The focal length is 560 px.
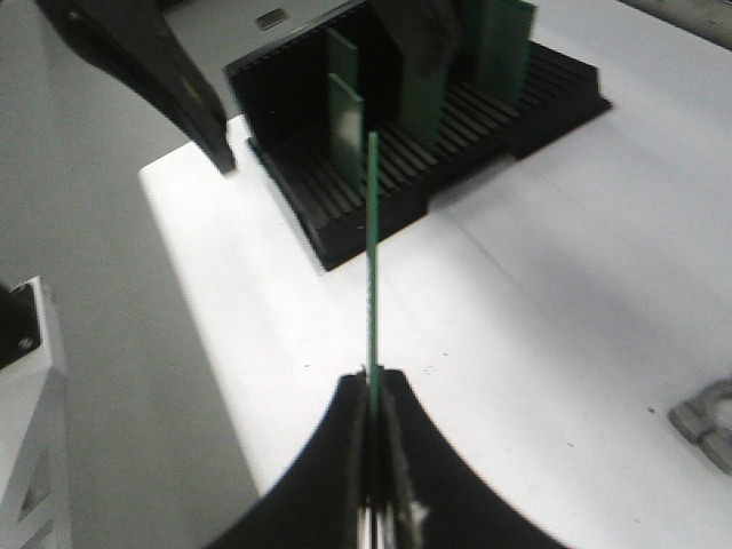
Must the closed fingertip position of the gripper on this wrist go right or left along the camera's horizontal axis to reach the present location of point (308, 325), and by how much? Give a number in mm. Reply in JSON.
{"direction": "left", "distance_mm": 43}

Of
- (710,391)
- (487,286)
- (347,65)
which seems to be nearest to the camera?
(710,391)

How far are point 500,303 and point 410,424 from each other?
30.6 centimetres

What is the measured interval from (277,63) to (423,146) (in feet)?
0.497

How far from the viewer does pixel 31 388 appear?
0.450 meters

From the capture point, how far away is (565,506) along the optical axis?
299 mm

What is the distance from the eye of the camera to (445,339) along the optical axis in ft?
1.239

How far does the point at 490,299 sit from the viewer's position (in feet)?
1.274

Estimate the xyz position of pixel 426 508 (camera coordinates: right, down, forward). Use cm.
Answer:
(0.8, 3.0, 6.8)

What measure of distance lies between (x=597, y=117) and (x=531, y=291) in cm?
18.1

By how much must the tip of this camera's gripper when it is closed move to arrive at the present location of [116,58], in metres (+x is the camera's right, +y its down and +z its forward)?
(-0.064, -0.082, 0.023)

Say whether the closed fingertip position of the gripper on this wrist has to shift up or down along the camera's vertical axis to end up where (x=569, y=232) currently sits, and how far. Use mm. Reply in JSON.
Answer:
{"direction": "up", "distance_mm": 52}

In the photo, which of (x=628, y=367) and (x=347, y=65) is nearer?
(x=628, y=367)

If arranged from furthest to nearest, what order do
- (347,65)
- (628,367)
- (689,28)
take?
(689,28)
(347,65)
(628,367)

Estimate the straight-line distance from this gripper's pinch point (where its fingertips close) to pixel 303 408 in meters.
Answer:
0.267

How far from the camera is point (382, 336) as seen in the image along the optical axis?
1.282ft

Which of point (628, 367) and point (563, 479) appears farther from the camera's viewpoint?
point (628, 367)

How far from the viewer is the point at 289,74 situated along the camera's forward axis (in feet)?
1.641

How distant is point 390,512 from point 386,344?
1.001ft

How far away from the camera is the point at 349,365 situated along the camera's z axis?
38.4 centimetres

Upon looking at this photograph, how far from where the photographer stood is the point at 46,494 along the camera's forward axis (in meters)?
0.478

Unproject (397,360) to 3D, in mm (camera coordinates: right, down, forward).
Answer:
(23, 66, 377)

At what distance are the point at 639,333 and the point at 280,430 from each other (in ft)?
0.763

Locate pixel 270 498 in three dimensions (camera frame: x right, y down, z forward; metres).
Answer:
(-0.012, 0.030, 0.072)

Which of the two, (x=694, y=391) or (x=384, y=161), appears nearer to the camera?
(x=694, y=391)

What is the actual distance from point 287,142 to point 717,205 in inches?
13.64

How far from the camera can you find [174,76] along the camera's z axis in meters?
0.143
